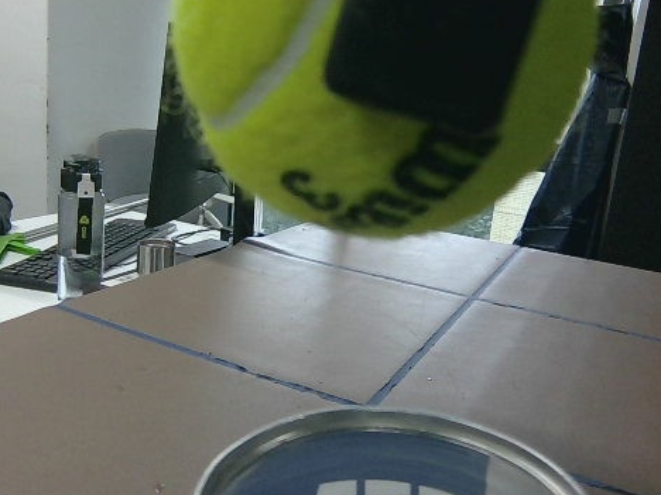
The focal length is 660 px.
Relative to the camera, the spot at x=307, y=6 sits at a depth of 127 millimeters.
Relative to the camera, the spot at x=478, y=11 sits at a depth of 120 millimeters.
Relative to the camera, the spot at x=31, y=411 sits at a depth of 535 millimeters.
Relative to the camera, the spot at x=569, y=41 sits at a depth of 129 millimeters.
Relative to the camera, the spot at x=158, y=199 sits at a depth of 1031 millimeters.
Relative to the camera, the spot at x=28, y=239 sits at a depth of 1348 millimeters.
